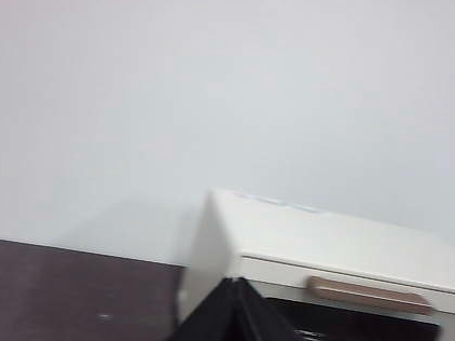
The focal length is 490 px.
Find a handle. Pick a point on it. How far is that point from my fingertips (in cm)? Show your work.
Where the fingertips would meet: pixel (237, 312), depth ≈ 12.3 cm
Handle: pixel (334, 290), depth ≈ 47.5 cm
Ahead = object depth − fingertip depth = 47.5 − 12.3 = 35.2 cm
Right of the fingertips ≈ 9.7 cm
Down from the fingertips ≈ 6.3 cm
Distance = √(ahead² + right² + down²) = √(35.2² + 9.7² + 6.3²) = 37.1 cm
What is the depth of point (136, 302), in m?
0.725
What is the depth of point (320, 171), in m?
0.869
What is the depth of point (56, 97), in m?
0.750
